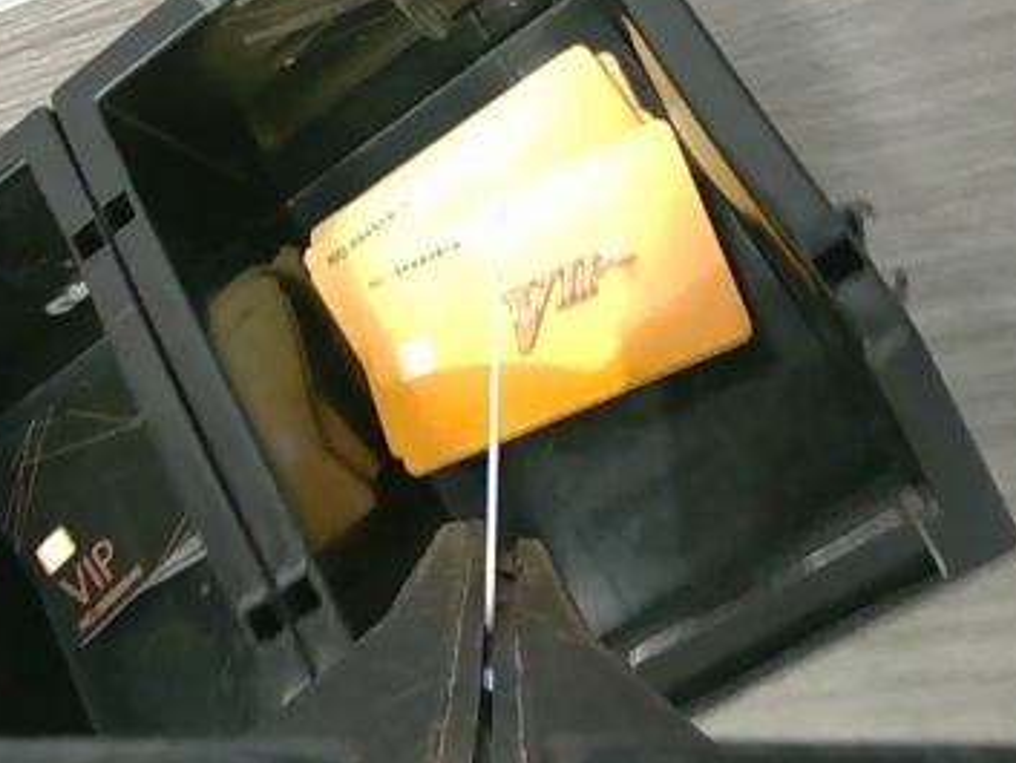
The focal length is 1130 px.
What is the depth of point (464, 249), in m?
0.26
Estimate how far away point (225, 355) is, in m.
0.23
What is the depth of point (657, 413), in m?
0.27
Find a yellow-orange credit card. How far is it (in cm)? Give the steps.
Pixel: (574, 105)
Opposite edges: (312, 277), (623, 73)
Size in pixels = sqrt((623 - 312)**2 + (277 - 73)**2) = 372 px
Real size ~ 8.9 cm
Distance from the camera = focal length * real size / size in pixels = 1130 * 8.9 / 372 = 27.0 cm
